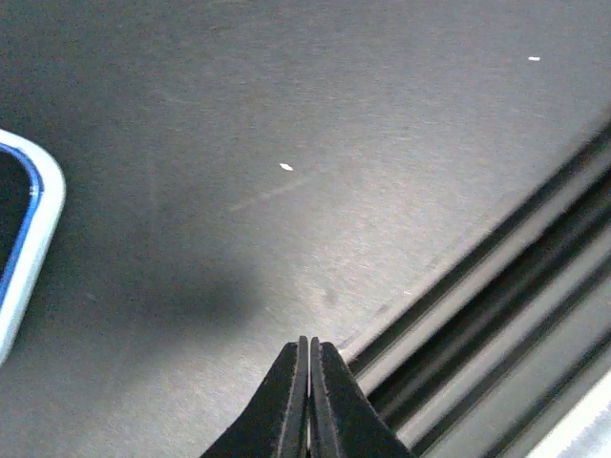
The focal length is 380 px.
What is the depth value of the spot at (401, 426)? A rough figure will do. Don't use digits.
Fifteen centimetres.
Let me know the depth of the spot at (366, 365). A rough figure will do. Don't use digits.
Fourteen centimetres.
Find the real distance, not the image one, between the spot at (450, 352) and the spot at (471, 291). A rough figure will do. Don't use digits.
Three centimetres.
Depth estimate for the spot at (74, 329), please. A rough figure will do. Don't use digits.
Twelve centimetres.
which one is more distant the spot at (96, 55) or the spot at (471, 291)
The spot at (471, 291).
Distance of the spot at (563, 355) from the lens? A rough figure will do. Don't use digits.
Seventeen centimetres.
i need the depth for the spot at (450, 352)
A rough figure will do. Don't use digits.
Fifteen centimetres.
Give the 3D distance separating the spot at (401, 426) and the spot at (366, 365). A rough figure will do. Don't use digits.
Three centimetres.
